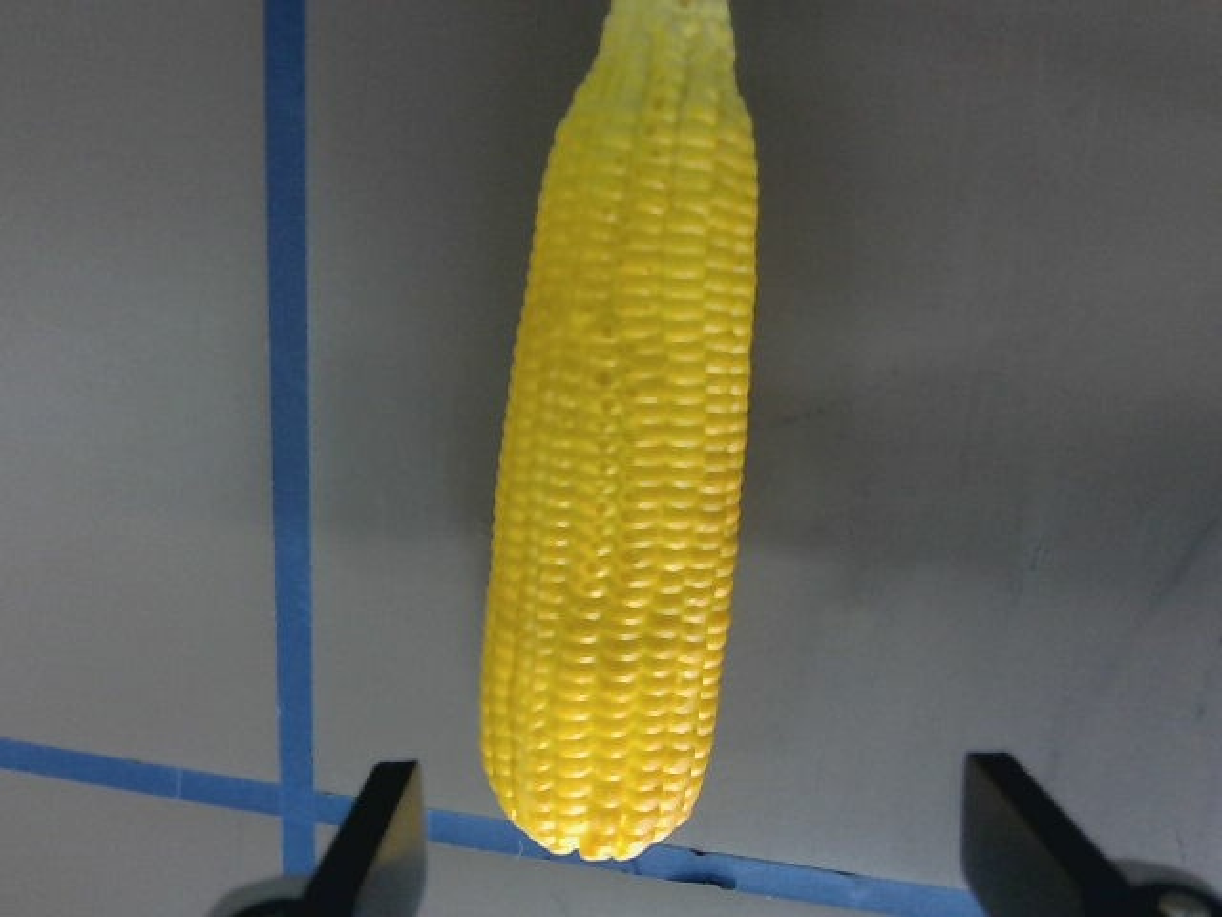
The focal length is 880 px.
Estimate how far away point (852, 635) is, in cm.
20.8
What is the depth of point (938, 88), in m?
0.180
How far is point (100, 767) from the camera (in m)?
0.247
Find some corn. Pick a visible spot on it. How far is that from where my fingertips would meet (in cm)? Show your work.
Where the fingertips would meet: pixel (684, 778), depth ≈ 16.0 cm
Corn: pixel (625, 419), depth ≈ 15.9 cm
Ahead = object depth − fingertip depth = 15.9 − 16.0 = -0.1 cm
Right of the fingertips ≈ -1.1 cm
Down from the fingertips ≈ -6.5 cm
Distance = √(ahead² + right² + down²) = √((-0.1)² + (-1.1)² + (-6.5)²) = 6.6 cm
